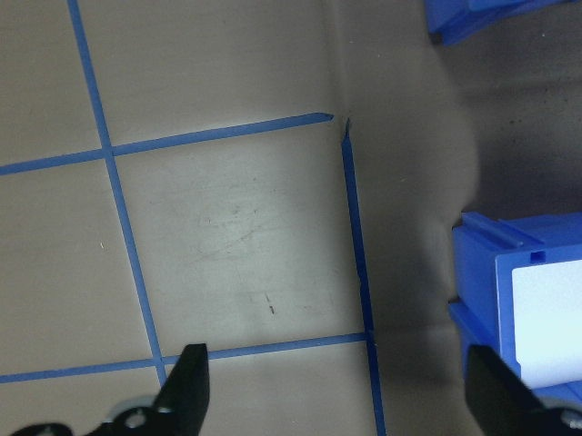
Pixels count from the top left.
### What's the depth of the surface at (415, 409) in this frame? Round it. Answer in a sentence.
The picture puts the surface at (415, 409) at a depth of 0.48 m.

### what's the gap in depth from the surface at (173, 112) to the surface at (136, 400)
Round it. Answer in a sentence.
The extra depth of the surface at (136, 400) over the surface at (173, 112) is 0.07 m.

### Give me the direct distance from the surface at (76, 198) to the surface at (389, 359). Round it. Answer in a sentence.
Going straight from the surface at (76, 198) to the surface at (389, 359) covers 0.38 m.

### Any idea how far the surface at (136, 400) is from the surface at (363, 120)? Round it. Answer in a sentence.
In the real scene, the surface at (136, 400) and the surface at (363, 120) are separated by 0.41 m, point to point.

